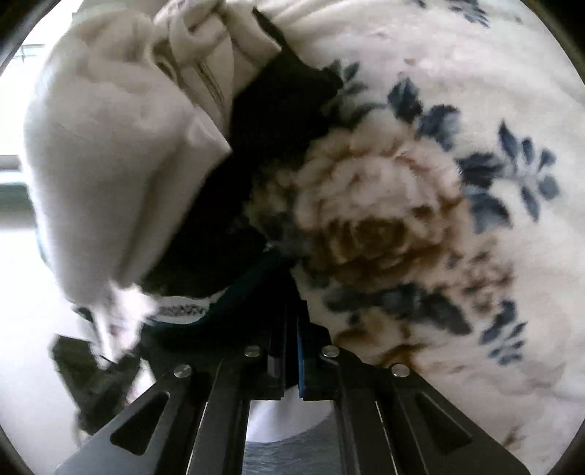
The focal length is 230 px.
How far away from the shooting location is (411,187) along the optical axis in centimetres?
12.4

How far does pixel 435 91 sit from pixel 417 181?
71 mm

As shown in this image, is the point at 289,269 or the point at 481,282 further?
the point at 289,269

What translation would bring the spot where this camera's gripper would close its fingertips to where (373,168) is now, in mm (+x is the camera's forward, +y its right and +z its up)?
(8, 52, 89)

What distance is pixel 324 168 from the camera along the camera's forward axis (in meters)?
0.157

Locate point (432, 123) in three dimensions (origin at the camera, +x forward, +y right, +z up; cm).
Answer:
(10.9, 9.1, 8.1)

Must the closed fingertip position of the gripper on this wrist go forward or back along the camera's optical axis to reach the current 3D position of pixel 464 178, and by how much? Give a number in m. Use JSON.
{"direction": "back", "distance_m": 0.027}

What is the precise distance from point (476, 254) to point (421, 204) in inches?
1.86

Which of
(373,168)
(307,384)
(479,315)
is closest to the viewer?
(307,384)

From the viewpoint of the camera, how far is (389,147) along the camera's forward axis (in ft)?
0.421

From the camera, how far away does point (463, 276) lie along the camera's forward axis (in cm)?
10.4

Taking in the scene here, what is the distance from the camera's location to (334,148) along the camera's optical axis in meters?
0.151

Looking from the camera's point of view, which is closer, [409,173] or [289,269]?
[409,173]

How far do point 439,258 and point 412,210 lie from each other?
3.4cm

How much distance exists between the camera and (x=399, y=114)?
0.120 meters

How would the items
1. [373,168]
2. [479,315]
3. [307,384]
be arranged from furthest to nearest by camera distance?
[373,168]
[479,315]
[307,384]

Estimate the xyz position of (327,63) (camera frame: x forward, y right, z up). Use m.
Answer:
(0.139, 0.029, 0.154)

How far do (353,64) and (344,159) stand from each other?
0.278 feet

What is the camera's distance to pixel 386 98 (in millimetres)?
123

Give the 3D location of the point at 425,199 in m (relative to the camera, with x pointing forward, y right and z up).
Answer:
(0.119, 0.082, 0.029)

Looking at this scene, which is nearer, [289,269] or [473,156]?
[473,156]

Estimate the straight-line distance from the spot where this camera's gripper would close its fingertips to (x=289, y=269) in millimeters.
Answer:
57

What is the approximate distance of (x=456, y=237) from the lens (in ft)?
0.349

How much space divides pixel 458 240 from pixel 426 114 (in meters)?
0.085

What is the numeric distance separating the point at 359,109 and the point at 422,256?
111 millimetres

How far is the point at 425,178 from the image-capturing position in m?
0.118
